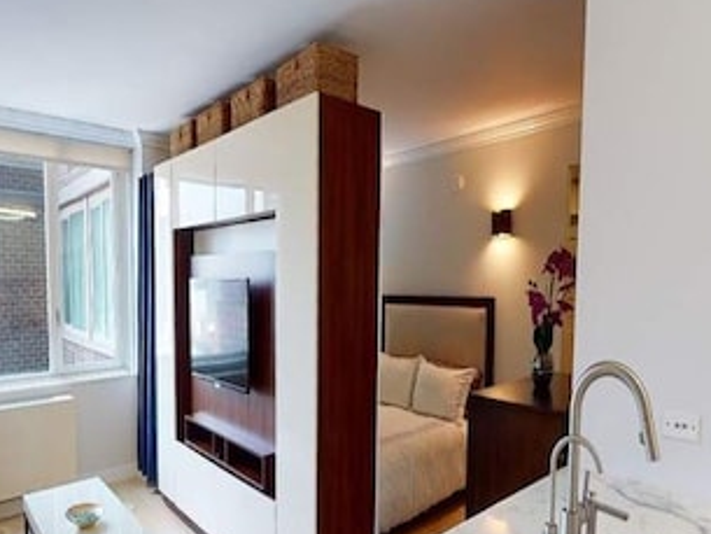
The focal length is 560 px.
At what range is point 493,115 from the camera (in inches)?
158

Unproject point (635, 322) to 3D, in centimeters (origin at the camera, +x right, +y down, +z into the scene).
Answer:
(81, 19, 177)

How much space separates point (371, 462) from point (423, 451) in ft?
2.76

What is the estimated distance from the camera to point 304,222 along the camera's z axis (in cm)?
251

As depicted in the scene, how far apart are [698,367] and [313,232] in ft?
4.79

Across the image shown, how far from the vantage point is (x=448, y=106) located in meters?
3.79

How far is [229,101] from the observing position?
332 cm

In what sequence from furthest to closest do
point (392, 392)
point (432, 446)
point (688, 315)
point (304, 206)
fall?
point (392, 392) > point (432, 446) > point (304, 206) > point (688, 315)

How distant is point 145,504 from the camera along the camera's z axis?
3643 mm

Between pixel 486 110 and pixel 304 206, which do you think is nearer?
pixel 304 206

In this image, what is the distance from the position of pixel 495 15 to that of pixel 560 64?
0.70m

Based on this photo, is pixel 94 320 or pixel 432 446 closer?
pixel 432 446

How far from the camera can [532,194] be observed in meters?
4.06

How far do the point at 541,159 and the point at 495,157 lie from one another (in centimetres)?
37

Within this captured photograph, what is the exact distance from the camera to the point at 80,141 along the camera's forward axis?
13.3 feet

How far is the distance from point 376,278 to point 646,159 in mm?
1215

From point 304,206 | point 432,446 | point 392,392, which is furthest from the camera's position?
point 392,392

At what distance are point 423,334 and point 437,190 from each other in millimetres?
1150

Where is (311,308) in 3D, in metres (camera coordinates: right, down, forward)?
(-0.21, 0.20, 2.46)

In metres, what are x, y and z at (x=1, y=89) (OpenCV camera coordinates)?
(-2.08, -1.01, 3.23)

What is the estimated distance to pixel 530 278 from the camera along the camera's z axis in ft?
13.1

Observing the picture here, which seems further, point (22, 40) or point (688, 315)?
point (22, 40)

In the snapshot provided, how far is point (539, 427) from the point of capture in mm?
2450
